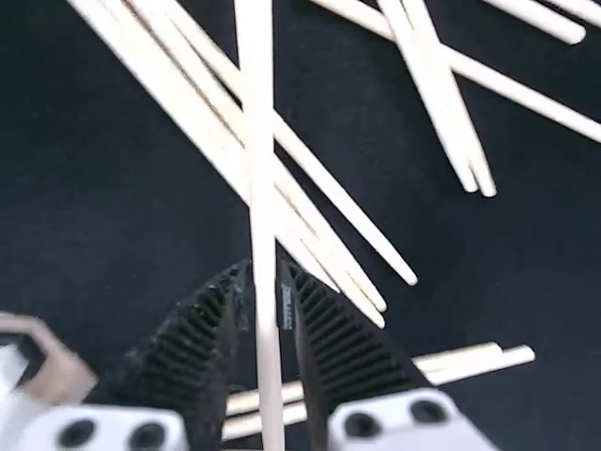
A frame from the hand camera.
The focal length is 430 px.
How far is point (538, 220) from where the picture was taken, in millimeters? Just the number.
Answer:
177
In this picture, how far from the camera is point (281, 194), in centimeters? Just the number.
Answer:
15.0
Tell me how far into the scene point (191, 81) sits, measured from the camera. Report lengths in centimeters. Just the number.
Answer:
13.5
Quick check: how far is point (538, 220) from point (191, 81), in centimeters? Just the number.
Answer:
14.7
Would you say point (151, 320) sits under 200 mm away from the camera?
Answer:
yes
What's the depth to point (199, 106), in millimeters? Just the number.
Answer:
136
